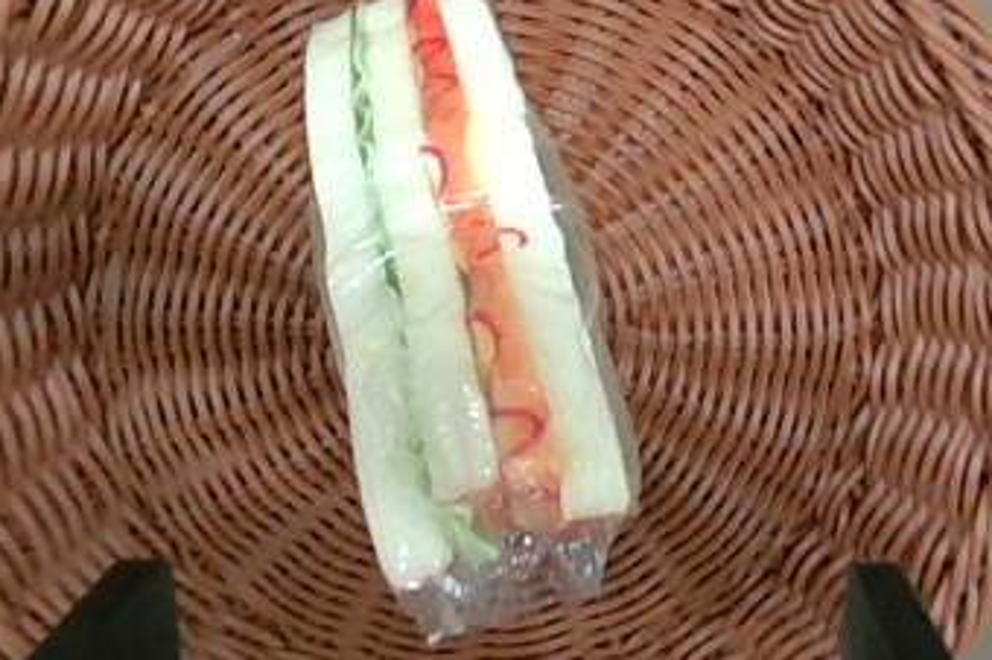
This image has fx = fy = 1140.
need to line up on the sandwich at (x=459, y=290), how much each way
Give it in cm. Format: JSON Use signs: + is left and down.
Answer:
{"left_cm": 1.6, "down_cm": -2.8}
How far to go forward till I'm level with the basket at (x=830, y=147)? Give it in cm. Format: JSON
Answer:
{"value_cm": 16.2}
Is moving up or moving down in the wrist cam view what aims the gripper at the basket at (x=830, y=147)? Format: JSON
Answer:
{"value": "up"}
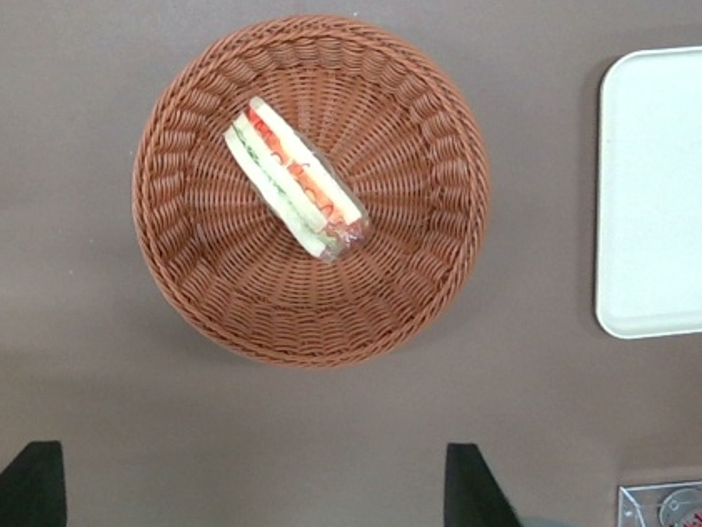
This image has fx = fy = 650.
need to line up on the sandwich at (x=297, y=177), how much each way
Give it in cm. Format: JSON Positive means left and down.
Answer:
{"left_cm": -0.6, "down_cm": -4.9}
How far to go forward till I'm level with the sandwich at (x=297, y=177)? Give it in cm. Format: JSON
Answer:
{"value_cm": 33.3}
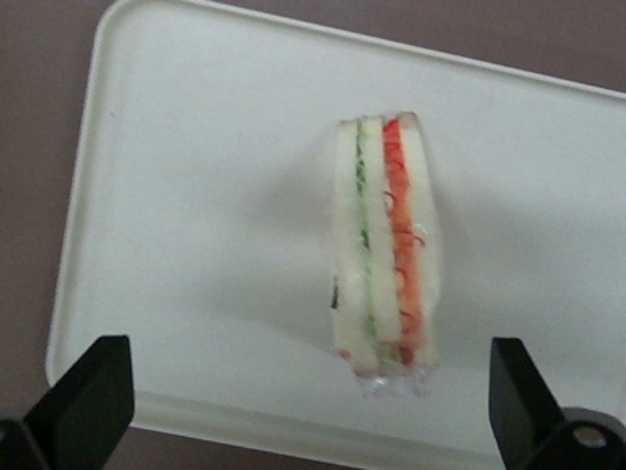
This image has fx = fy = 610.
How far to go forward till I'm level with the sandwich at (x=384, y=245)? Give it in cm. Format: JSON
Answer:
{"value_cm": 14.3}
